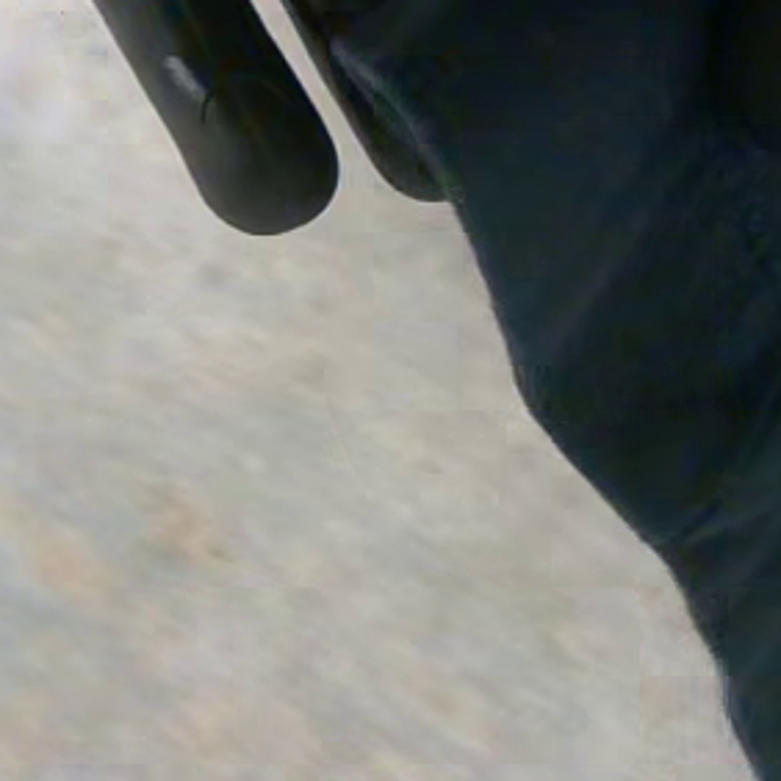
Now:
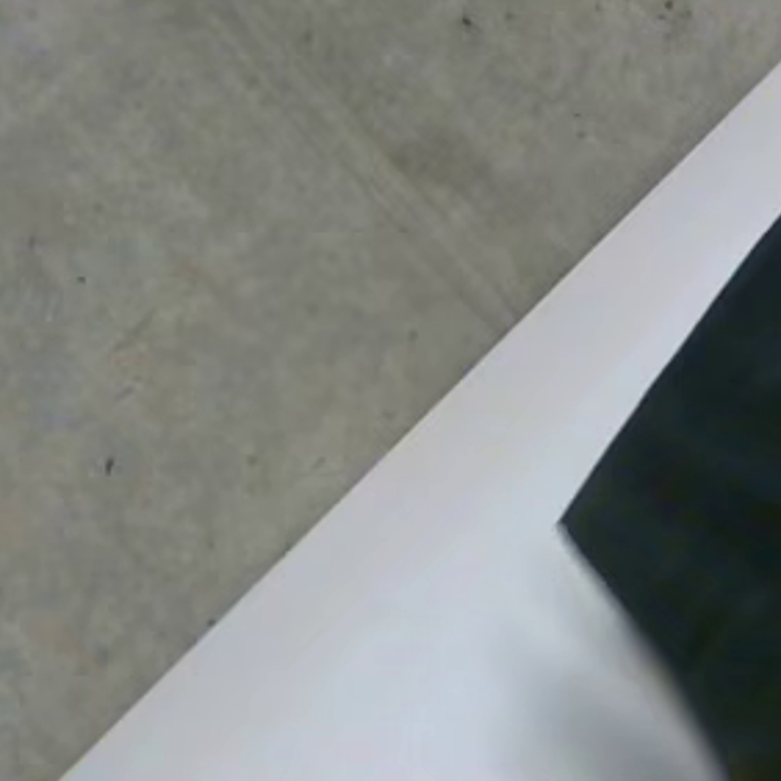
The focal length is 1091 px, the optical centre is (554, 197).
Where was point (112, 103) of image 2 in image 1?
[585, 481]
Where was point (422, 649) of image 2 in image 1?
out of view
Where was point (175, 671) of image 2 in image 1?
out of view
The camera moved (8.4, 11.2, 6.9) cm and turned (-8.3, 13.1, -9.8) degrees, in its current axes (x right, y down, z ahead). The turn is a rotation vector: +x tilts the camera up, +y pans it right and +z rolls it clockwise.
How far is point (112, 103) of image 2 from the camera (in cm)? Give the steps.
In image 1: (585, 481)
Lens distortion: small
With the camera's turn undone = (585, 481) rotated by (8.3, -13.1, 9.8) degrees = (300, 302)
Parallax in y = 302 − 103 = 199 px
Pixels from centre = 302 − 197 = 105 px
Depth = (focal length × move down − pixels from centre × move ahead) / parallax = (1091 × 11.2 − 105 × 6.9) / 199 = (12219.2 − 724.5) / 199 = 11494.7 / 199 = 57.8 cm
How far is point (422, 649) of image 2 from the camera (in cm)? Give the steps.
In image 1: out of view, so can't triangulate
Depth by eye ≈ 37.3 cm
